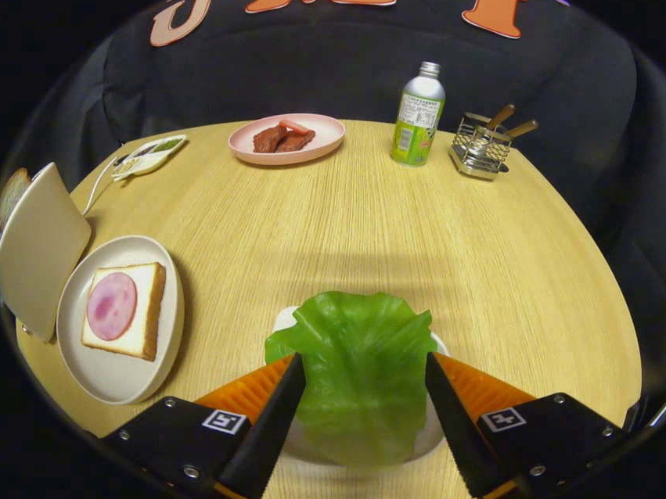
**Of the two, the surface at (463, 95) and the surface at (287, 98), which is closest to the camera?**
The surface at (463, 95) is nearer the lens.

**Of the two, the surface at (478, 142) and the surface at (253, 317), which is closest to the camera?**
The surface at (253, 317) is nearer the lens.

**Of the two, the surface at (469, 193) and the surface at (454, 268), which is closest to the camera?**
The surface at (454, 268) is nearer the lens.

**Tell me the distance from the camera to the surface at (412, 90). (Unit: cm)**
28.4 centimetres from the camera.

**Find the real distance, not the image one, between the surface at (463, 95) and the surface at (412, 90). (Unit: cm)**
Somewhere around 31.8 centimetres.

